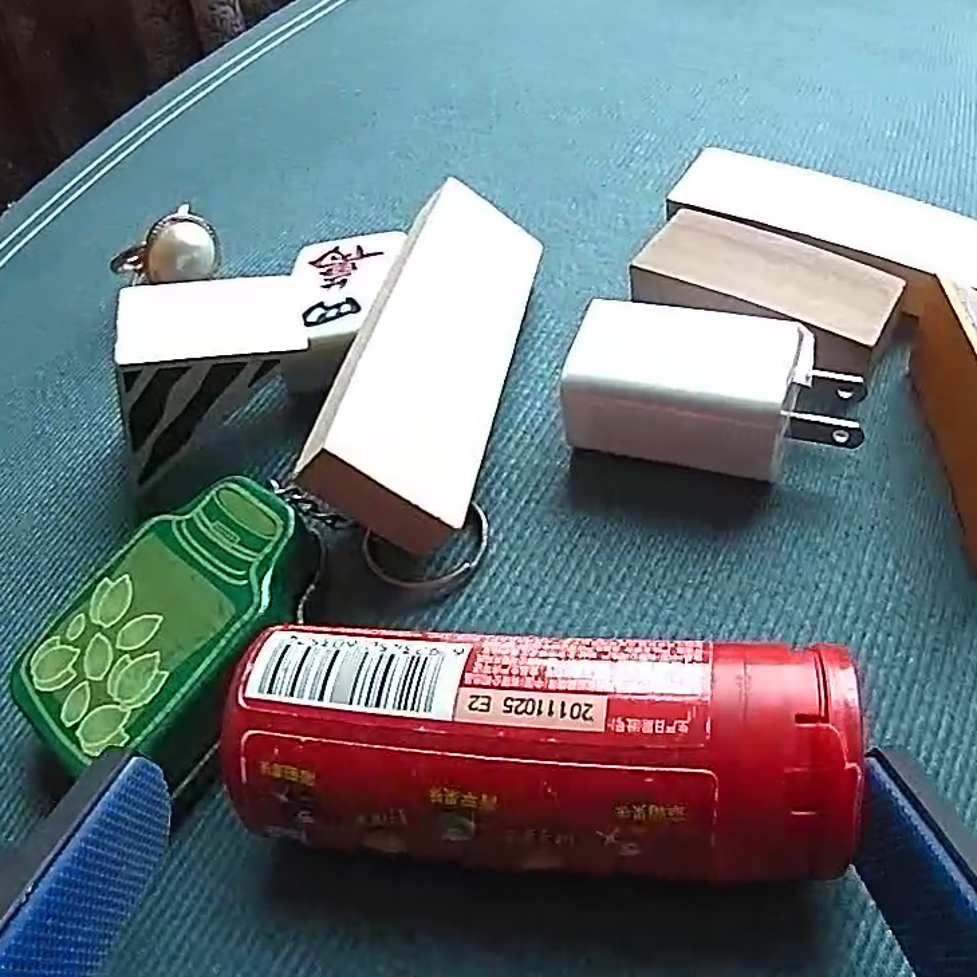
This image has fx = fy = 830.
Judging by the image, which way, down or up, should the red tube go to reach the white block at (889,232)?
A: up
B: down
A
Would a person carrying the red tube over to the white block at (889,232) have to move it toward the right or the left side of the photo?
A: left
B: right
B
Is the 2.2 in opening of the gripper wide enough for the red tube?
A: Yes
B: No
A
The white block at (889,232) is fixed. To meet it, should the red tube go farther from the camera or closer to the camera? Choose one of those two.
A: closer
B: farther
B
